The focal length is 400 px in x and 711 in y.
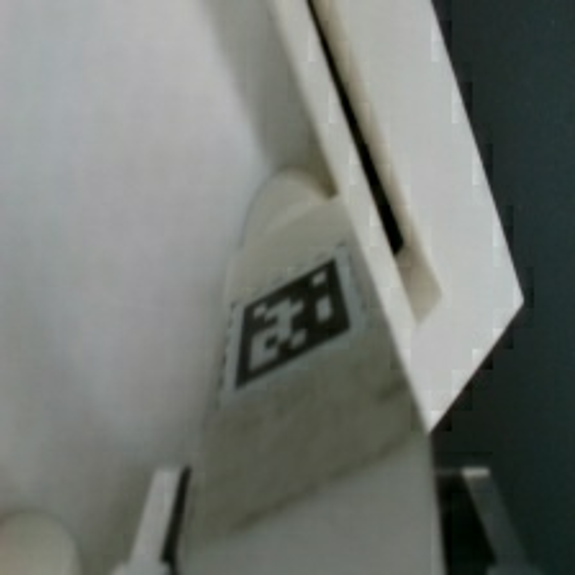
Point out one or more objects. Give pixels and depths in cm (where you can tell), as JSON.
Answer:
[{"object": "leg block", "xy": [309, 386]}, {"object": "slab", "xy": [129, 206], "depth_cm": 13.1}]

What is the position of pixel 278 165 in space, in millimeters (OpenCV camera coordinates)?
(-4, -22, 135)

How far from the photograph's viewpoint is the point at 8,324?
0.13m

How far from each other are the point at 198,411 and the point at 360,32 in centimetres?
9.3

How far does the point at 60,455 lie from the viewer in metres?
0.14

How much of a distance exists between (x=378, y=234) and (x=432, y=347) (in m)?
0.03

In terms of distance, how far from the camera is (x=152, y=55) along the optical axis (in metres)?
0.12

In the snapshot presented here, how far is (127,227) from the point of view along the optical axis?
132 mm

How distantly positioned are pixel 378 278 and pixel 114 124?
0.09 m

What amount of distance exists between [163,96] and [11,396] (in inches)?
3.08

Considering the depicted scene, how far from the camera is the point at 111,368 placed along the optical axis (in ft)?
0.46

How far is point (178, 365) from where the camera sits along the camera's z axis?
14.4cm

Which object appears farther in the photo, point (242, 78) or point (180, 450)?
point (180, 450)

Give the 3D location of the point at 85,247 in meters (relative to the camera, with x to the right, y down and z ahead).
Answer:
(-0.067, -0.006, 0.132)

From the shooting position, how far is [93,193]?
0.423 feet

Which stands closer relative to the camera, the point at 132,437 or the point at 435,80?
the point at 435,80

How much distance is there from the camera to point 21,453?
14.2cm

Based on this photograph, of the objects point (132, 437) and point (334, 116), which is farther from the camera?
point (132, 437)
